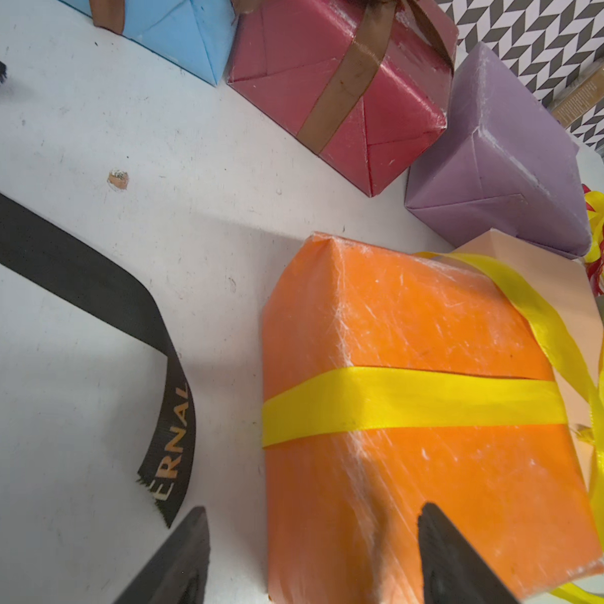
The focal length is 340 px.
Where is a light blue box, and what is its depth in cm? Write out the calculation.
Position in the image: (185, 30)
Edge pixels: (137, 42), (232, 42)
Size in pixels = 232 − 137 = 95 px
True size ≈ 5.9 cm
Depth = focal length × true size / size in pixels = 340 × 5.9 / 95 = 21.1 cm
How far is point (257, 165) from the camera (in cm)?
23.4
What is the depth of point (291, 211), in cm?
23.5
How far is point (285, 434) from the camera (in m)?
0.146
